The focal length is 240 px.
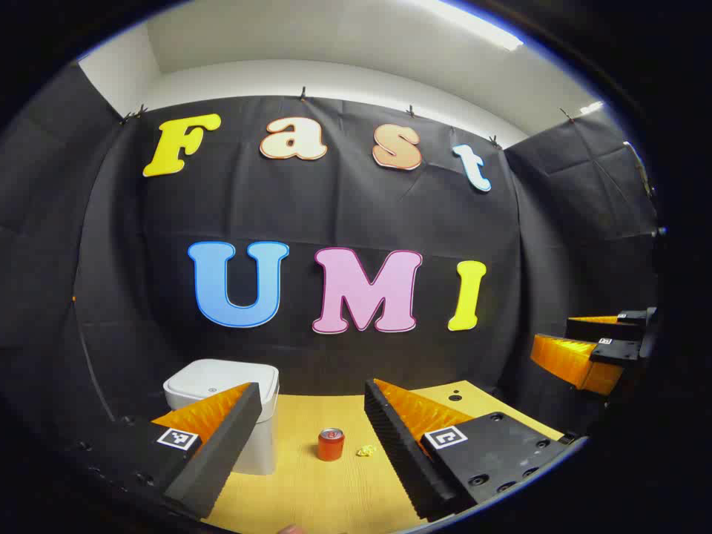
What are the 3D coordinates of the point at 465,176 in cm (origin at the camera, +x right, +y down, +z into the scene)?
(48.6, -43.5, 87.8)

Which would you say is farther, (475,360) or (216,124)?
(475,360)

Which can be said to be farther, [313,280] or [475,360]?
[475,360]

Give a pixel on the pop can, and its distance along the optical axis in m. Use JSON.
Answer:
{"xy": [330, 444], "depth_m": 0.405}

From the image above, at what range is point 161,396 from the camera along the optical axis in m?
0.56

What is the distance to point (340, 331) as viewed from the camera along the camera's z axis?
0.76 metres

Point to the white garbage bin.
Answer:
(262, 445)

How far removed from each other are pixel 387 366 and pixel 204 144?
3.884 ft

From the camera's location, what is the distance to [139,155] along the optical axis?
56.4 centimetres

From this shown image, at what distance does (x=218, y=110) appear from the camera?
0.66m

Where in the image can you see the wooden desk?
(299, 497)

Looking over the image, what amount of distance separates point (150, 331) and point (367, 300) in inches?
31.86

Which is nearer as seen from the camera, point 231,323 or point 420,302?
point 231,323

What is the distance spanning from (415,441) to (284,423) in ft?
2.34

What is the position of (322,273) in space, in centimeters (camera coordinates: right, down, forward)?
(-10.4, 2.3, 74.2)

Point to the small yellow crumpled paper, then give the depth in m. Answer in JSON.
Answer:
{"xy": [366, 450], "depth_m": 0.462}

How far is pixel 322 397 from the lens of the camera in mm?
772

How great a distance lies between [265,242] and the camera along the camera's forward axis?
0.70 m

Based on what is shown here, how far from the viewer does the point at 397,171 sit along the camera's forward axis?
810 millimetres

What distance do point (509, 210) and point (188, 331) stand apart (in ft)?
4.76

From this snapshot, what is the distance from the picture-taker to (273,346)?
721 mm
